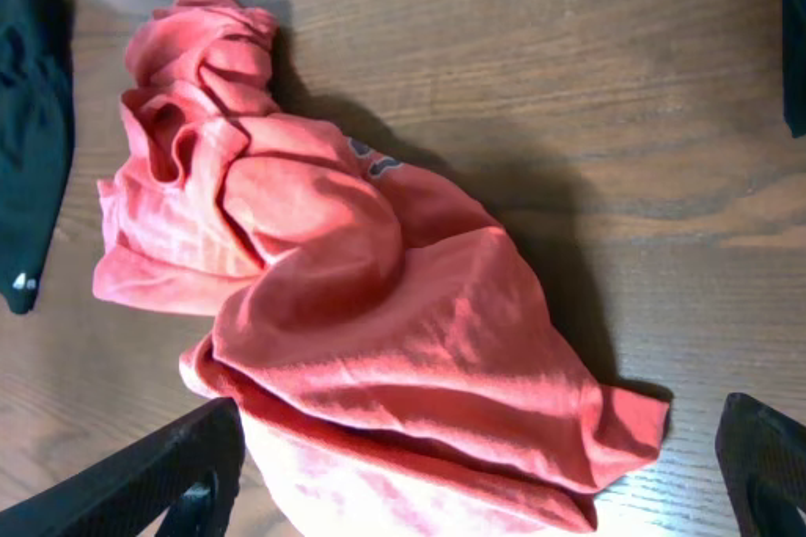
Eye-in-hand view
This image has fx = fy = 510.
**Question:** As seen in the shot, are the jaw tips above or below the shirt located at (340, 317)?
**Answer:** In the shot, the jaw tips are below the shirt located at (340, 317).

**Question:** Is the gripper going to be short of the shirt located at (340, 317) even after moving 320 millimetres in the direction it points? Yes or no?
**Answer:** no

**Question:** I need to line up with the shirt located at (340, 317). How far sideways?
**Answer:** With respect to the gripper tips, the lateral displacement of the shirt located at (340, 317) is 67 millimetres left.

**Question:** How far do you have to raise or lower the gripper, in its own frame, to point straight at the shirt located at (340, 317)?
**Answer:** The up/down move of the end effector in its own frame that lines it up with the shirt located at (340, 317) is 61 millimetres down.

